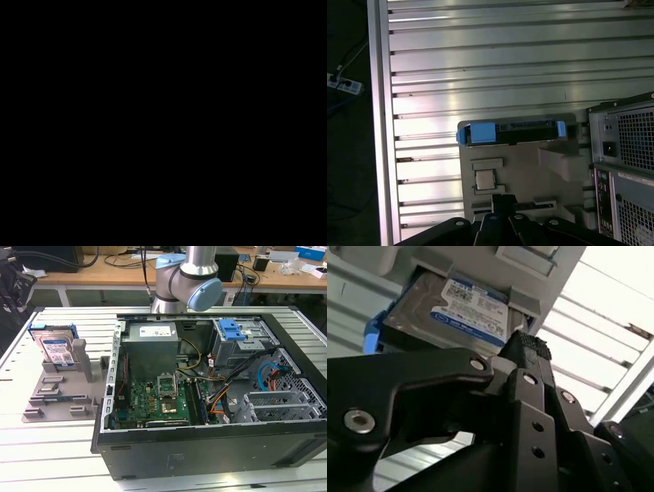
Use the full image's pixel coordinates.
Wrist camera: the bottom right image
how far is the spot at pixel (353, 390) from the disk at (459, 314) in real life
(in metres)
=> Roughly 0.192 metres
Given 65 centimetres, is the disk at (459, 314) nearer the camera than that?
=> Yes
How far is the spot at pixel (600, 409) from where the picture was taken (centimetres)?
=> Roughly 42.9 centimetres
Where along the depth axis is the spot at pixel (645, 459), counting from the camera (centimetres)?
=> Roughly 11.2 centimetres
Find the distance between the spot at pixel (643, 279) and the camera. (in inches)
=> Roughly 13.6 inches
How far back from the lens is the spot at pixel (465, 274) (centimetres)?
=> Roughly 34.6 centimetres
